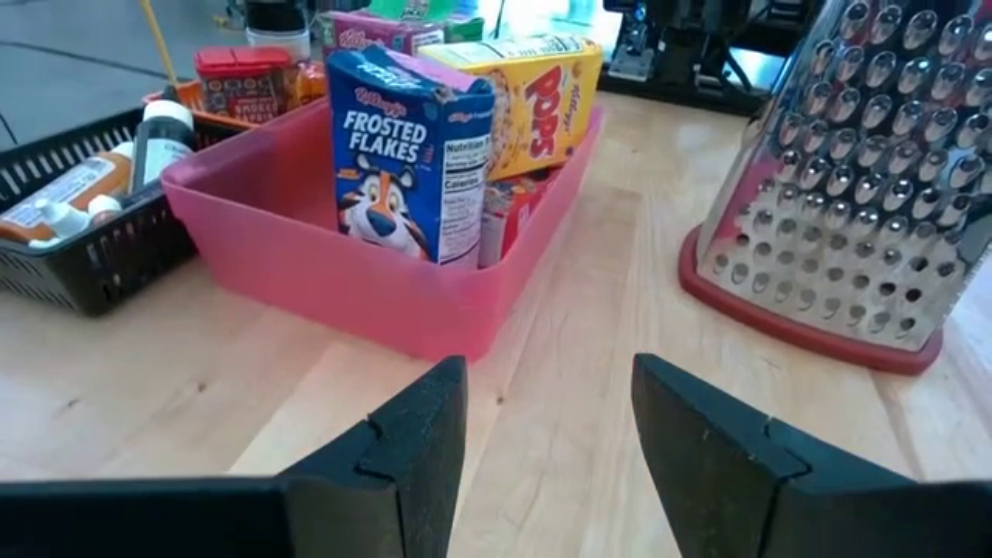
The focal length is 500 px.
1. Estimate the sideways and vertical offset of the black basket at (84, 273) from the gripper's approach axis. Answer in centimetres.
21.3 centimetres left; 2.2 centimetres down
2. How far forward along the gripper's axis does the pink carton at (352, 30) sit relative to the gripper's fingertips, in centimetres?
25.4 centimetres
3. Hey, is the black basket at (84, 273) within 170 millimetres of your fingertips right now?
no
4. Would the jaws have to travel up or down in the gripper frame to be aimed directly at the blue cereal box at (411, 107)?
up
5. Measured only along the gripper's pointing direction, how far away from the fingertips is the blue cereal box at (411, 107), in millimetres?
138 millimetres
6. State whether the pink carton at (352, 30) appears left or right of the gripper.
left
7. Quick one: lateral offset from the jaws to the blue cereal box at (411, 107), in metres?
0.050 metres left
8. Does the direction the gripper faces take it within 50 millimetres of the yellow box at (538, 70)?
no
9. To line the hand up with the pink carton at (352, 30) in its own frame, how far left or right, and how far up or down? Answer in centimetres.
10.4 centimetres left; 9.9 centimetres up
